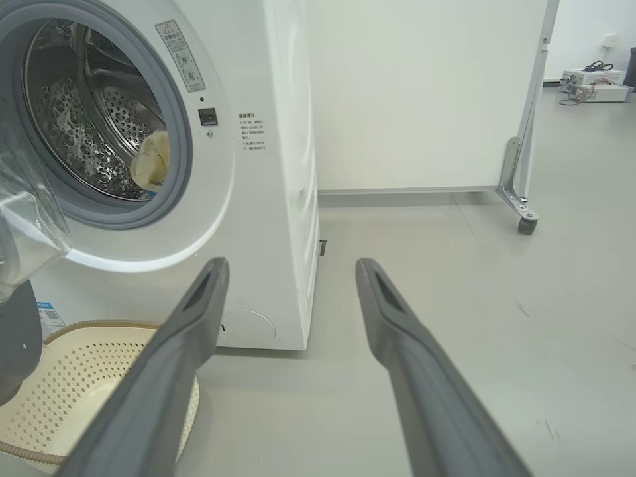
- Depth estimate for point 535,81, please. Measure in m. Just the number.
= 0.972
- What's the camera depth reading for the white partition @ 418,92, in m? Just the number.
= 0.971
- Camera-wise, point 34,20 or point 572,103, which is closer?
= point 34,20
- Is the gap between the camera and point 145,190 smaller than 1 metre? (yes/no)
= yes
- Which would the camera see as farther away: point 229,33 or point 183,250?
= point 183,250
